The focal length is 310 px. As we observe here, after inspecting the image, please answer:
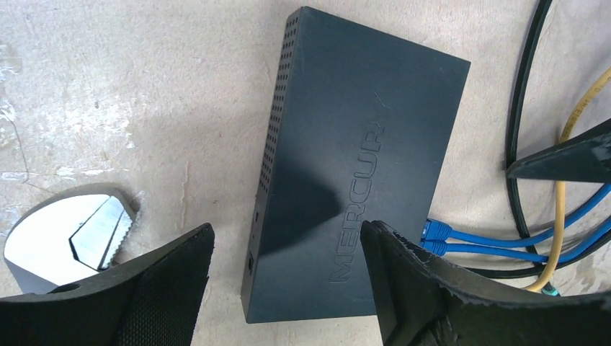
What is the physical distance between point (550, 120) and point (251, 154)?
0.232 m

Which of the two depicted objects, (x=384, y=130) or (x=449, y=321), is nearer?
(x=449, y=321)

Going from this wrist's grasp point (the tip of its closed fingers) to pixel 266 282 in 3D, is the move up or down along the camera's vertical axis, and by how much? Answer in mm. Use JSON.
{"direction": "down", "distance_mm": 31}

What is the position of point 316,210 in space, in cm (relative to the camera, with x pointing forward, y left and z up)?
(15.8, -0.3, -1.8)

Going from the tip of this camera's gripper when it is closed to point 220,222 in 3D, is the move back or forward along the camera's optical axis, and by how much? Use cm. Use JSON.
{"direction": "forward", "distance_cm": 2.1}

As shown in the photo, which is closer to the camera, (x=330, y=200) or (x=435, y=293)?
(x=435, y=293)

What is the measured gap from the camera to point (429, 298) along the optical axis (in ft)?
0.255

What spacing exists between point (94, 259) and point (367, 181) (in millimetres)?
136

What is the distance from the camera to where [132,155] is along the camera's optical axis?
14.6 centimetres

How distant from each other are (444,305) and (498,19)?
7.99 inches

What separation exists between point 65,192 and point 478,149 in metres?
0.247

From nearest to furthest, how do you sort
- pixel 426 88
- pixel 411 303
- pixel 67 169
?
pixel 411 303 → pixel 67 169 → pixel 426 88

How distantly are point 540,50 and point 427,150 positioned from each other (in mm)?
129

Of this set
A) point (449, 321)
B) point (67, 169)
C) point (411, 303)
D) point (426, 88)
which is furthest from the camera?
point (426, 88)

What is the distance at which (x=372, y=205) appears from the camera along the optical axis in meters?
0.170

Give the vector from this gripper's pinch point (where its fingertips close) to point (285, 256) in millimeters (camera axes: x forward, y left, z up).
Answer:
(11, 5, -17)

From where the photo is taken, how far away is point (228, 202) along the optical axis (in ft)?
0.551

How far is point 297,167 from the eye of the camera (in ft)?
0.488

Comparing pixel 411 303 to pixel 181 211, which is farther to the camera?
pixel 181 211

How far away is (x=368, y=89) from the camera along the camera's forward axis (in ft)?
0.497

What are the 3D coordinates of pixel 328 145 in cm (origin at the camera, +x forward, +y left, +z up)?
(15.2, -0.9, 1.5)

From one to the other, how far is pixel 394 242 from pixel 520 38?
18.8 centimetres

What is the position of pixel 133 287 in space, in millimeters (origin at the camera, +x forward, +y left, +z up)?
(76, 44, -28)

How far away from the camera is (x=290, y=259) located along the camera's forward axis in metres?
0.161

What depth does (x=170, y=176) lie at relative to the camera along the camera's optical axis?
155mm

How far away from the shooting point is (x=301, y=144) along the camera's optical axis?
0.147 m

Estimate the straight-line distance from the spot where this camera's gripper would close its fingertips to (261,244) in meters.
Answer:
0.019
